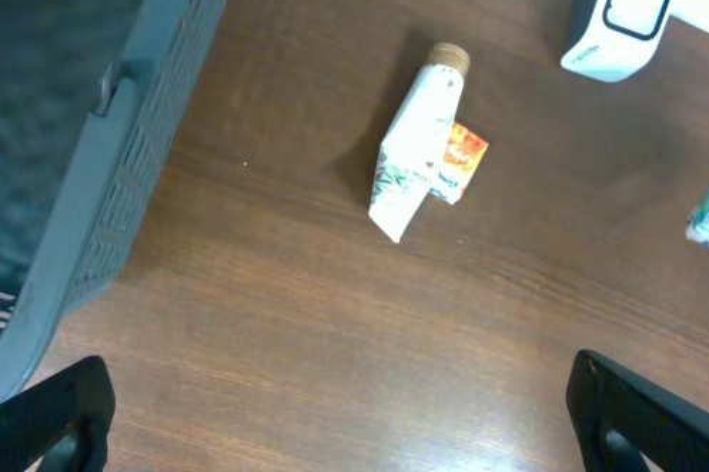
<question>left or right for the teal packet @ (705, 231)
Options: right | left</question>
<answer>right</answer>
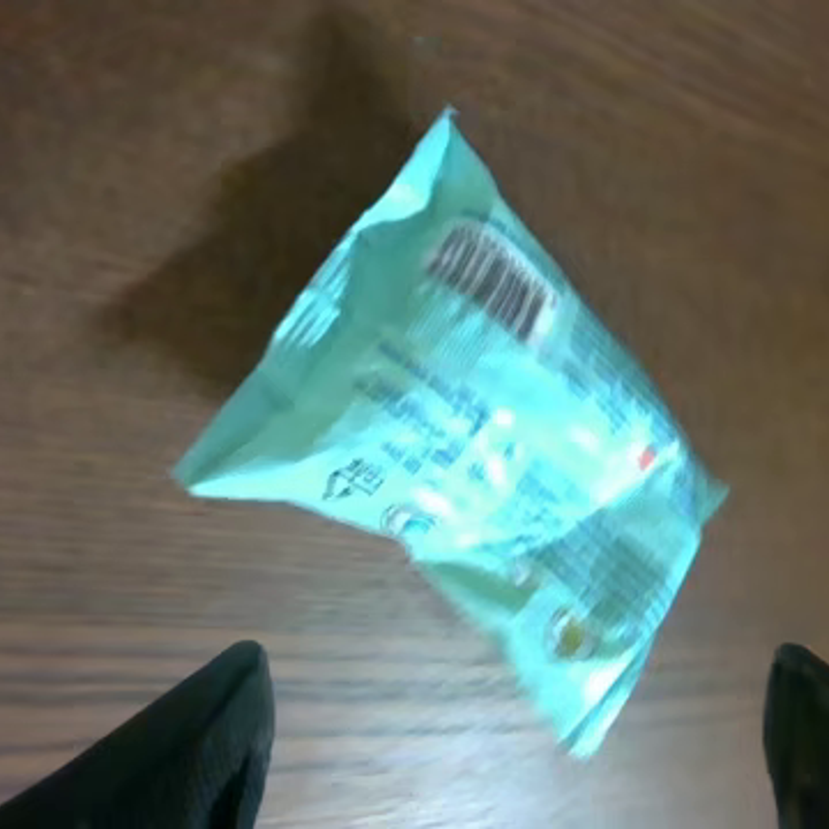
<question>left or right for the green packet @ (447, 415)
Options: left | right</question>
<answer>left</answer>
